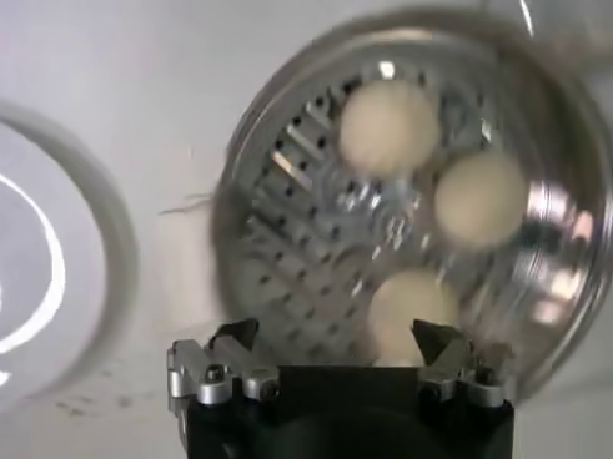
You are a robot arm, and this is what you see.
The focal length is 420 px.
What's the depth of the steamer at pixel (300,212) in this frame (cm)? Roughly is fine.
34
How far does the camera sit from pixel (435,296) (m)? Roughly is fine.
0.33
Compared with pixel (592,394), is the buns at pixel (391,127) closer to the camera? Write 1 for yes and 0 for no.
1
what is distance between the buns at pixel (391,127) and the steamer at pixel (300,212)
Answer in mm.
98
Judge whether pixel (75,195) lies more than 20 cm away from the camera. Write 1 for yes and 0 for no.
1
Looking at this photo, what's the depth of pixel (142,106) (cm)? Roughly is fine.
44
